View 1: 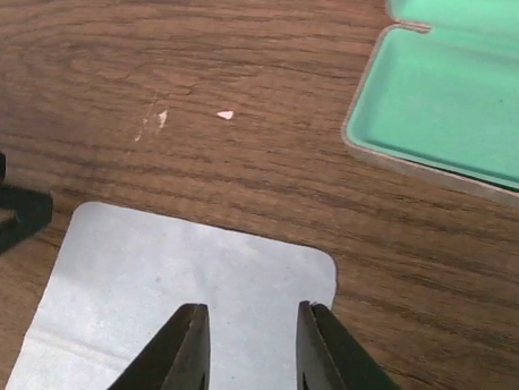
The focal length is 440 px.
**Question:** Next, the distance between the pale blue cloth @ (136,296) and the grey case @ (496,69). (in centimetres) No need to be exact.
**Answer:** 19cm

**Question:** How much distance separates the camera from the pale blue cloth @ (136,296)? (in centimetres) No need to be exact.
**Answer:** 21cm

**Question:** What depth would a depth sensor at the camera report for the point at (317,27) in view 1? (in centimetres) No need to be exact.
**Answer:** 24cm

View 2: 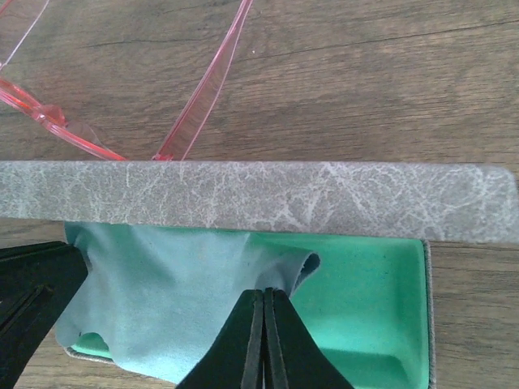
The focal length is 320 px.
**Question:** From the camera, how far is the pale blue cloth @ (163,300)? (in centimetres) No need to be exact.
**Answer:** 13cm

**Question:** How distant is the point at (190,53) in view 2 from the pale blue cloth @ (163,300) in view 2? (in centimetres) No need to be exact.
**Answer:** 14cm

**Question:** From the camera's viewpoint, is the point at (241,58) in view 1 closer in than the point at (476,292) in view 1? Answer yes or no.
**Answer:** No

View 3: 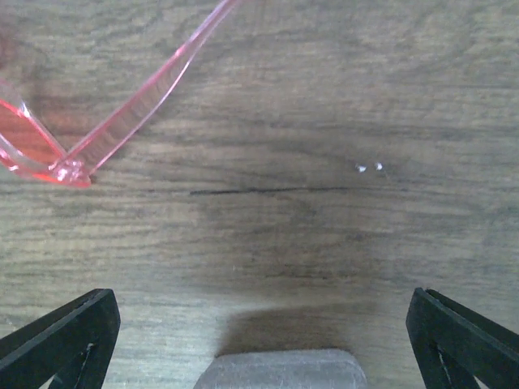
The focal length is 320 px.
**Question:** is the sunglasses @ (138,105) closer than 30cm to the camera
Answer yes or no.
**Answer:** Yes

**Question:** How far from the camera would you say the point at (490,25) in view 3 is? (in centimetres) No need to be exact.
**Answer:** 15cm

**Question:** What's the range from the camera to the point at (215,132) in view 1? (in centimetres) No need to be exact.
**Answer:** 23cm

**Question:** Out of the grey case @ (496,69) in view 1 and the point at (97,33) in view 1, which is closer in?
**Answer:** The grey case @ (496,69) in view 1

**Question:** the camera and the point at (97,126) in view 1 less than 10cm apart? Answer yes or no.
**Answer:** No

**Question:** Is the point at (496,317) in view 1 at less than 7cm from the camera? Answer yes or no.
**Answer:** No

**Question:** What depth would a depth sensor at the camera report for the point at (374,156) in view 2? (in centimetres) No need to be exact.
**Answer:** 16cm

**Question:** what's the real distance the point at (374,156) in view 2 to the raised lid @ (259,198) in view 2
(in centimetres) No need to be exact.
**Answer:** 10cm

